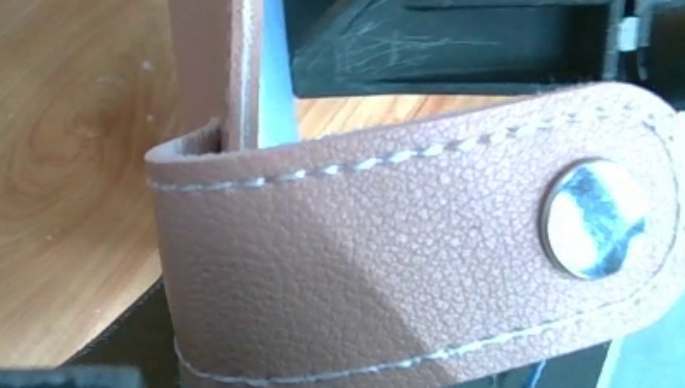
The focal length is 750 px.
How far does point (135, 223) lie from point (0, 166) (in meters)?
0.04

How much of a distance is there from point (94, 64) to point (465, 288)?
0.17 m

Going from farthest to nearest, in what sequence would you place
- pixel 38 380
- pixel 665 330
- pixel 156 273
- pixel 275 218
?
1. pixel 665 330
2. pixel 156 273
3. pixel 275 218
4. pixel 38 380

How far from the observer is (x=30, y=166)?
190 mm

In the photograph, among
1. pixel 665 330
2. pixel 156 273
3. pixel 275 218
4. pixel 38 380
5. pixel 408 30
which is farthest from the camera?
pixel 665 330

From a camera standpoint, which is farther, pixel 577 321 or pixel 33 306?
pixel 33 306

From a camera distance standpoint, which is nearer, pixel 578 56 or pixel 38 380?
pixel 38 380

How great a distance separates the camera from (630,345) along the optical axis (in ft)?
1.49

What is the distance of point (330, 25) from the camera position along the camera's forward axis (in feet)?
0.60

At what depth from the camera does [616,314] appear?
0.07 metres

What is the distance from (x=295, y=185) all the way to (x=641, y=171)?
0.03 metres

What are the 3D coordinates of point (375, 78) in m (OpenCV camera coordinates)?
(0.008, -0.030, 0.193)

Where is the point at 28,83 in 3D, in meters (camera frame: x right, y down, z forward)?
(-0.085, -0.030, 0.190)

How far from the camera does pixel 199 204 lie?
0.06 metres

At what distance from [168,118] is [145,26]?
29 mm

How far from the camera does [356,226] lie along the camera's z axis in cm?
6.1

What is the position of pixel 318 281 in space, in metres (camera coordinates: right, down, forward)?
(-0.002, 0.007, 0.061)

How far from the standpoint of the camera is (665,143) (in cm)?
6.6

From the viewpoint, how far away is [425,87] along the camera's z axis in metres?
0.20

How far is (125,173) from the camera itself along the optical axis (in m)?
0.21
